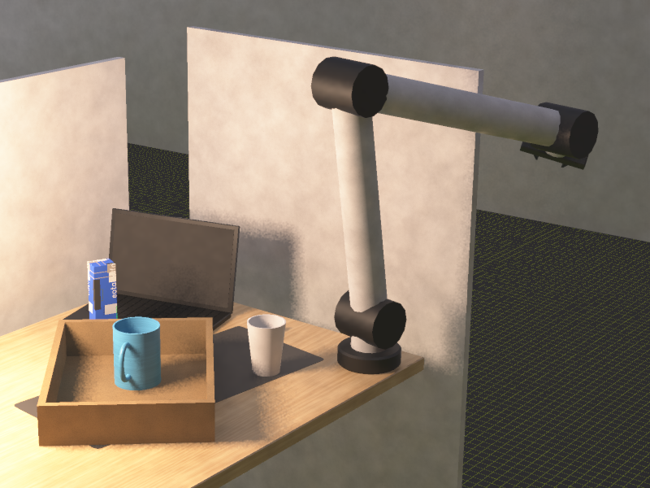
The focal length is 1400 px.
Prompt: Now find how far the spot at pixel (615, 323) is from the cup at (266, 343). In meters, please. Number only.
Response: 2.53

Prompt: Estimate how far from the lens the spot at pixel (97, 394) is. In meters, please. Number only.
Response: 2.60

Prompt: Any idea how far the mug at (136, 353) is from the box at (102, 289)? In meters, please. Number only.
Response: 0.23

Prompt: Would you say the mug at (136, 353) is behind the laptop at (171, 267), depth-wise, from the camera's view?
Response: no

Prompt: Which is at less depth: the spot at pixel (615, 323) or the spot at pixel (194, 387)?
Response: spot at pixel (194, 387)

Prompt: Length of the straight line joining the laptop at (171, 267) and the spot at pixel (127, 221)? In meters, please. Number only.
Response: 0.14

